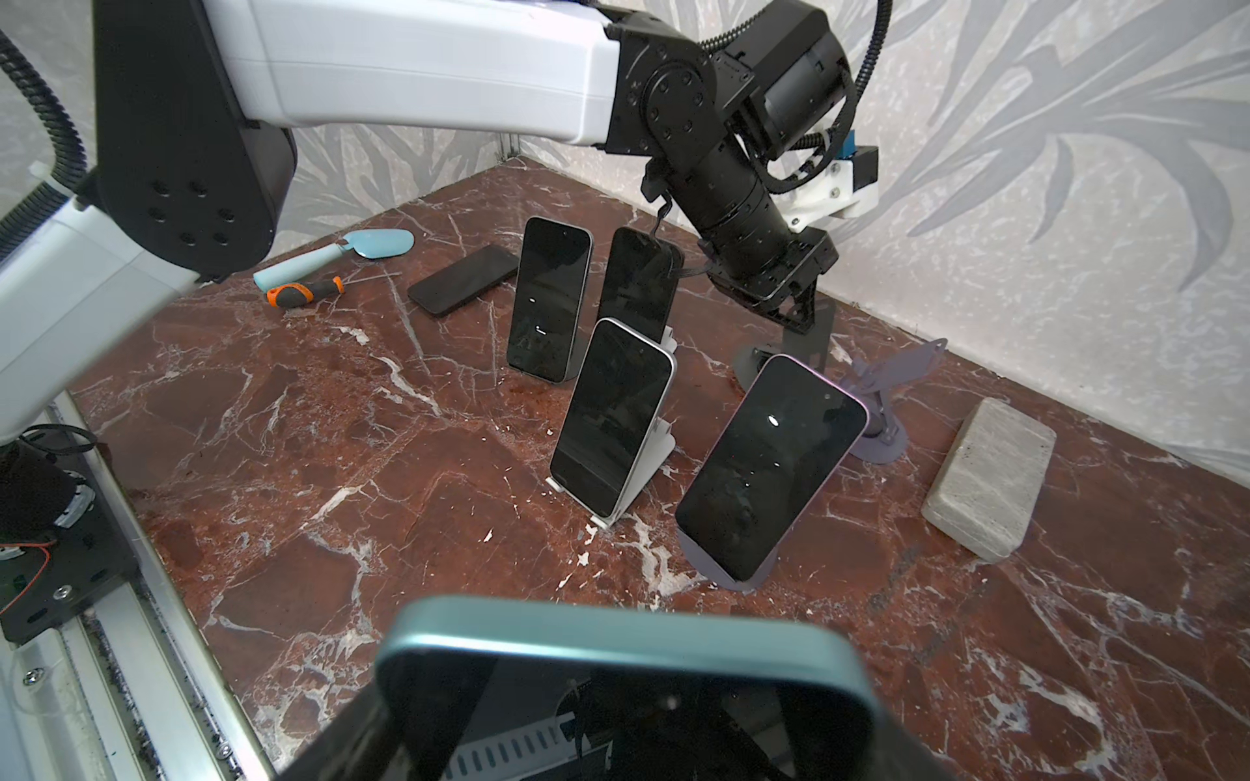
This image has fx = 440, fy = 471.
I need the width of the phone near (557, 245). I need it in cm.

6.9 cm or so.

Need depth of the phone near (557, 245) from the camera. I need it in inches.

About 16.4 in from the camera.

